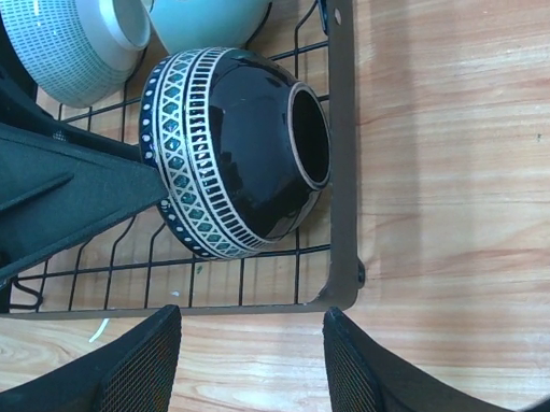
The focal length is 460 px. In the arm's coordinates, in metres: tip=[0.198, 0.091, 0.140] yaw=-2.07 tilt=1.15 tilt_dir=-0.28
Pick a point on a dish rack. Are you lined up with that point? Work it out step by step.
Dish rack: at (129, 273)
Where the gripper would land, going straight down: (360, 336)
Gap right in the picture ≈ -0.175 m
Gap up in the picture ≈ 0.051 m
Picture right, in the arm's axes = (cos(yaw), sin(yaw)) = (cos(-2.07), sin(-2.07)) = (-0.479, -0.878)
Picture up, in the arm's axes = (-sin(yaw), cos(yaw)) = (0.878, -0.479)
Move = gap right × picture right + gap up × picture up = -0.175 × (-0.479, -0.878) + 0.051 × (0.878, -0.479) = (0.129, 0.129) m
Target = tip + move = (0.198, 0.091) + (0.129, 0.129) = (0.327, 0.220) m
Distance to move = √(0.129² + 0.129²) = 0.182 m
Lined up (within 0.02 m)? 0.182 ≥ 0.02, so no
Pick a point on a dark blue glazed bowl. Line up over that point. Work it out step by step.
Dark blue glazed bowl: at (234, 121)
Where the gripper would land, going straight down: (360, 336)
Gap right in the picture ≈ -0.022 m
Gap up in the picture ≈ 0.086 m
Picture right, in the arm's axes = (cos(yaw), sin(yaw)) = (cos(-2.07), sin(-2.07)) = (-0.479, -0.878)
Picture up, in the arm's axes = (-sin(yaw), cos(yaw)) = (0.878, -0.479)
Move = gap right × picture right + gap up × picture up = -0.022 × (-0.479, -0.878) + 0.086 × (0.878, -0.479) = (0.086, -0.022) m
Target = tip + move = (0.198, 0.091) + (0.086, -0.022) = (0.284, 0.069) m
Distance to move = √(0.086² + (-0.022)²) = 0.089 m
Already lined up (within 0.02 m)? 0.089 ≥ 0.02, so no
